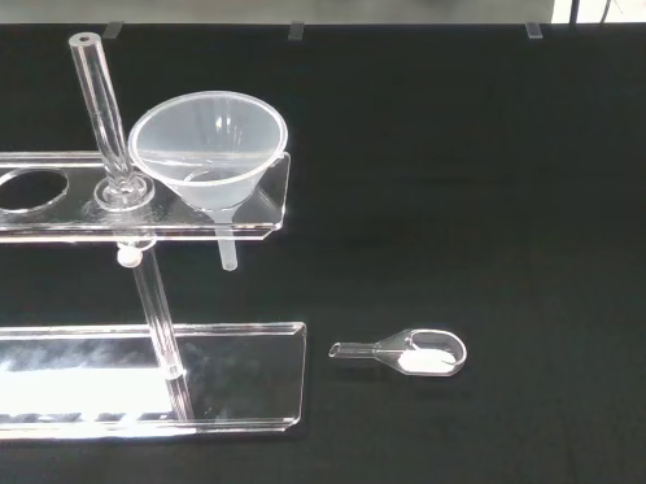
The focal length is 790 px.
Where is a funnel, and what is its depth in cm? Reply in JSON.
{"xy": [208, 143], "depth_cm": 49.8}
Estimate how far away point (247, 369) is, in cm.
61.1
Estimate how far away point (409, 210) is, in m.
0.760
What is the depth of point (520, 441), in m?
0.568
